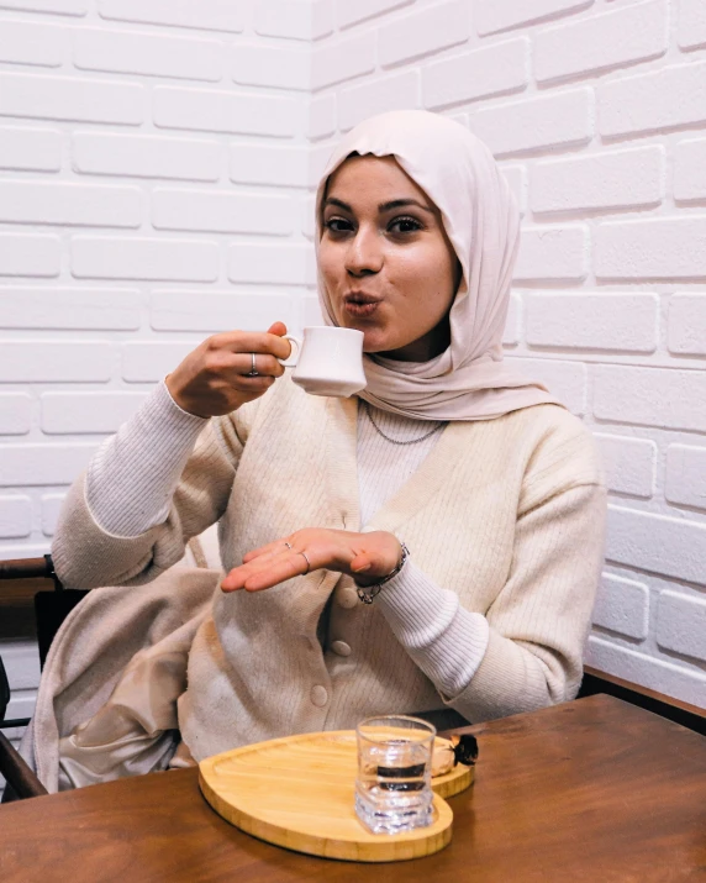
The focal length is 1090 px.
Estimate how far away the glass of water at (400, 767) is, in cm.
88.9
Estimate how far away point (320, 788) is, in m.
0.94
